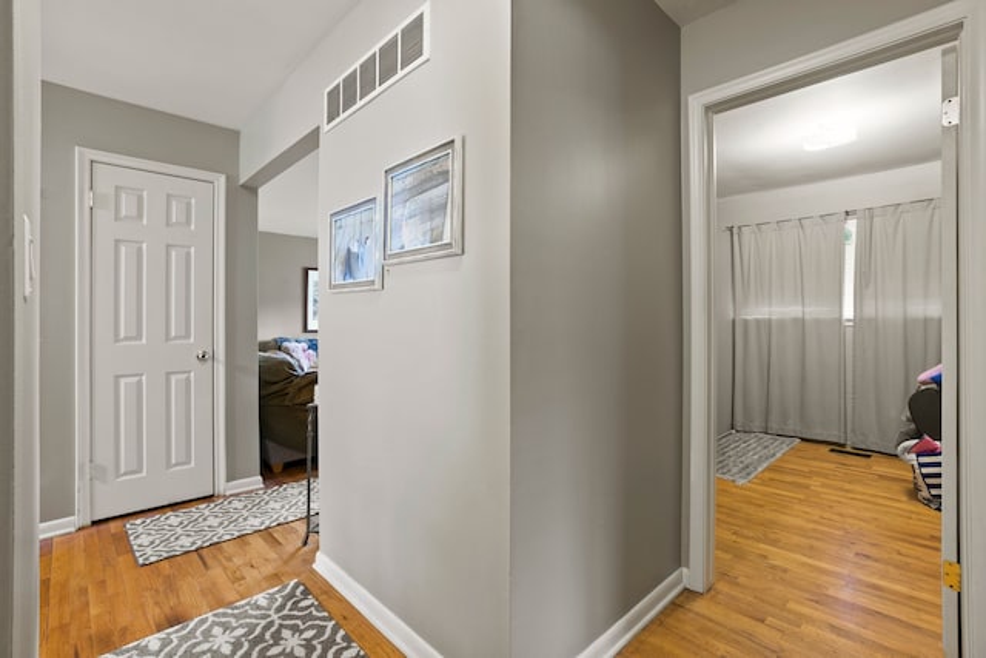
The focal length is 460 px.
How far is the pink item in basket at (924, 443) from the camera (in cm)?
315.0
